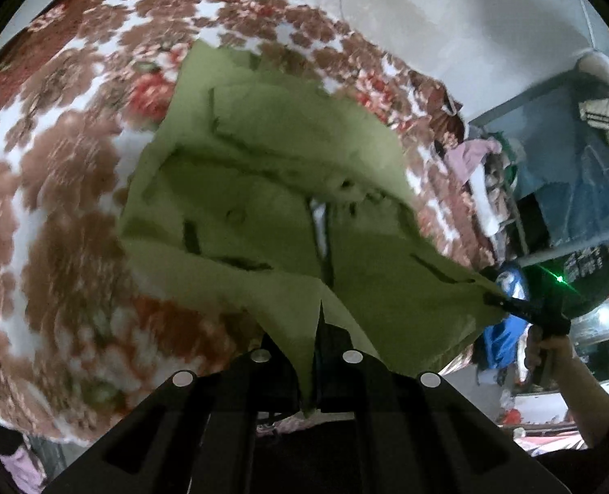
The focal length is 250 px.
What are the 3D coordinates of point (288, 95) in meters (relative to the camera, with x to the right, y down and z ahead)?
(-0.034, -0.323, 0.462)

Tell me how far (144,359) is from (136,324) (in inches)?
1.85

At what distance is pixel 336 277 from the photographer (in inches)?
16.46

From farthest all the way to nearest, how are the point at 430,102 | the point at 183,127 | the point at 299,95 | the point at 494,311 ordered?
the point at 430,102 → the point at 299,95 → the point at 183,127 → the point at 494,311

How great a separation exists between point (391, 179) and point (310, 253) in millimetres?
334

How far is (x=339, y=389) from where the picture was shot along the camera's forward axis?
6.8cm

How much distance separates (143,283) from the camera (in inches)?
11.01

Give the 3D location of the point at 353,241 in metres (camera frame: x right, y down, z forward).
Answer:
(0.094, -0.011, 0.469)

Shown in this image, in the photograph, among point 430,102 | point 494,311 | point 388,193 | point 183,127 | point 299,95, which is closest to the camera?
point 494,311

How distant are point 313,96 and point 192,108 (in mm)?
280

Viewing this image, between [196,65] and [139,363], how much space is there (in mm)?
551

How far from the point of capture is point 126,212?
279 millimetres

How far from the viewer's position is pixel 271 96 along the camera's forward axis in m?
0.445

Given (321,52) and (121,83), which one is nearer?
(121,83)

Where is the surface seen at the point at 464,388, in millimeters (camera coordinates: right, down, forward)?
(1432, 1261, 1622)

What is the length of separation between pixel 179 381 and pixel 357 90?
0.899 m

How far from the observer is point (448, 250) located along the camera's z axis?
2.440ft

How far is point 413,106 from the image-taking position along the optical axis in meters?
0.880

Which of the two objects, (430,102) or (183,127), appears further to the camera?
(430,102)

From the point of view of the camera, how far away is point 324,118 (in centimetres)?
49.5

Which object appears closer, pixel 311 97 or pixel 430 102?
pixel 311 97

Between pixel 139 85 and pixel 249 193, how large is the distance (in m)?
0.346

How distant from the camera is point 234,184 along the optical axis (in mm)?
397
